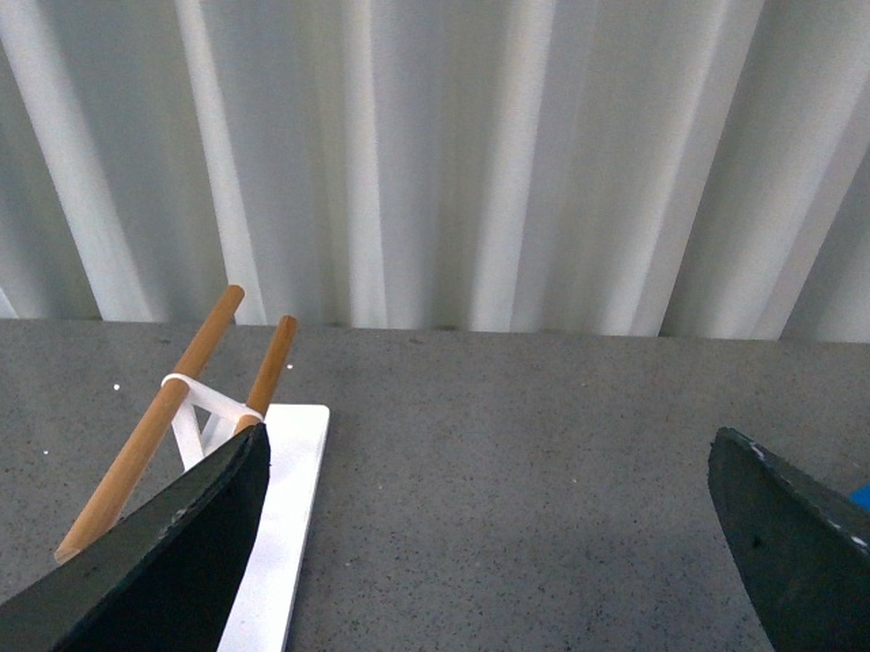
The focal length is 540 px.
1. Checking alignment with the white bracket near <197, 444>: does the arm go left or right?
Left
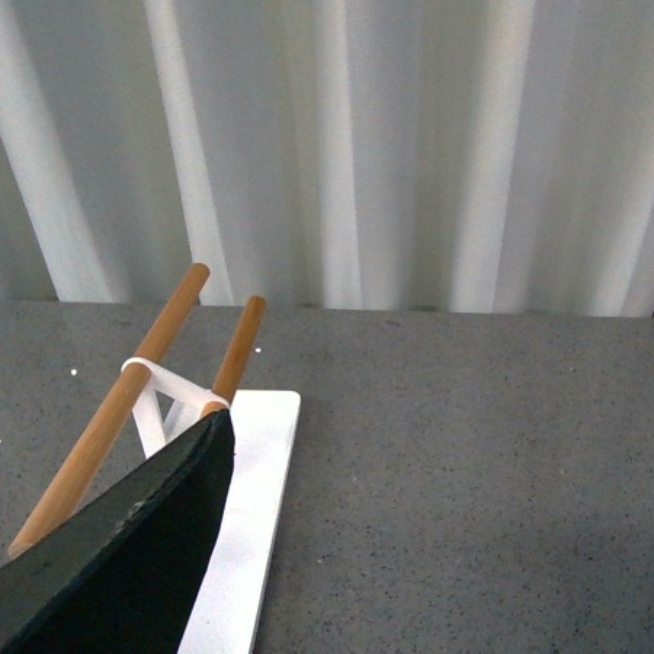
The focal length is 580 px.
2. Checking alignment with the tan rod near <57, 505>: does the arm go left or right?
Left
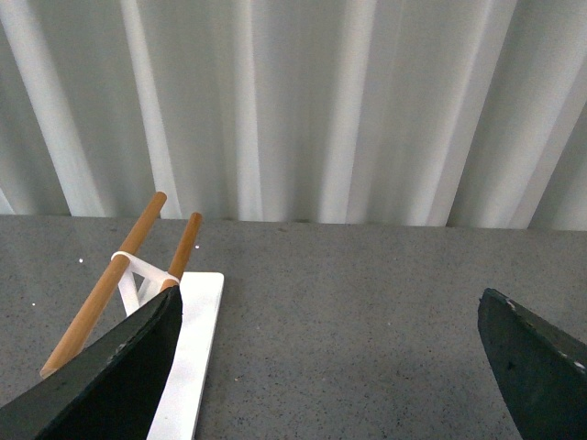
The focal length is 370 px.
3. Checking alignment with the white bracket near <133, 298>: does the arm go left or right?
Left
